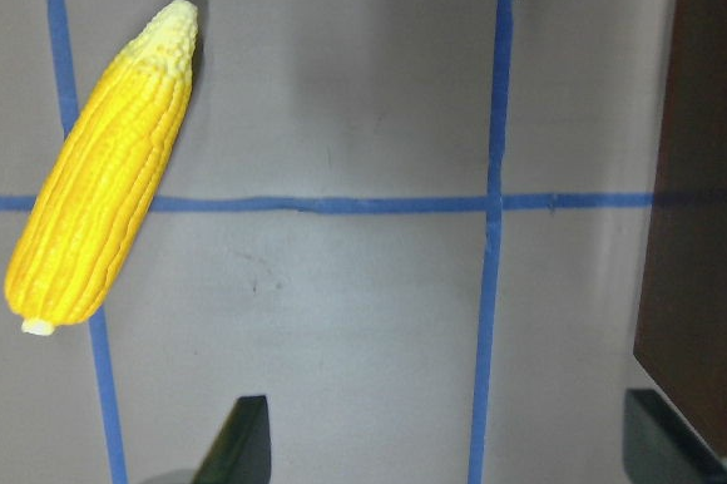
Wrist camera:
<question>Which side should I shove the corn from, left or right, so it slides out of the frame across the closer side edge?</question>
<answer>right</answer>
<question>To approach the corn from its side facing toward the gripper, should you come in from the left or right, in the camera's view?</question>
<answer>right</answer>
